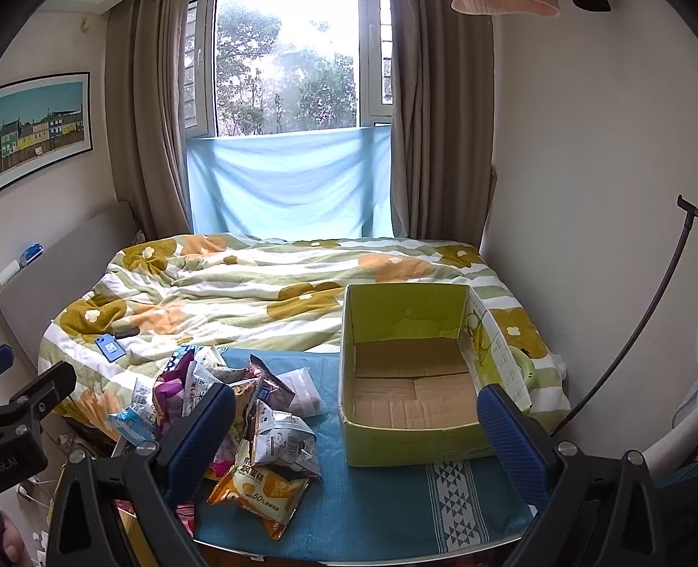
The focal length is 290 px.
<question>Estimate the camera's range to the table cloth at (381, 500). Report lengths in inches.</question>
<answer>11.7in.</answer>
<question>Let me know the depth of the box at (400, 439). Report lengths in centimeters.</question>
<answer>28.8cm.</answer>
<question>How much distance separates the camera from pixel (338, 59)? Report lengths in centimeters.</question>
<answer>125.6cm.</answer>
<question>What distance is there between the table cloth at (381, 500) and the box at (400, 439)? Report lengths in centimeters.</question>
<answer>10.9cm.</answer>
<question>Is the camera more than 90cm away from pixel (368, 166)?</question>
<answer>Yep.</answer>
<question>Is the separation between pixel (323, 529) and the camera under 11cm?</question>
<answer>Nope.</answer>
